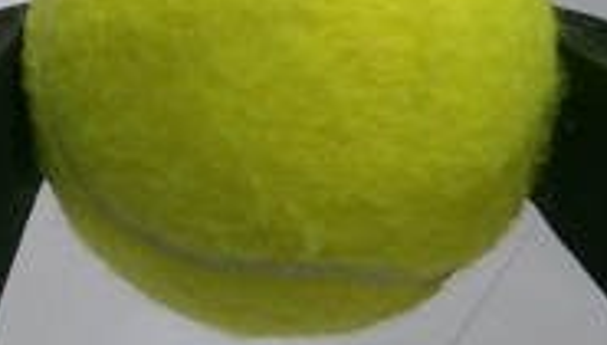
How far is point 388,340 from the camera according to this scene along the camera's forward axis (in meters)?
0.296

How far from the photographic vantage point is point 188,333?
274 mm

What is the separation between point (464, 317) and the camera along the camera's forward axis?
1.033ft

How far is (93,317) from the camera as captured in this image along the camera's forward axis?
270 mm
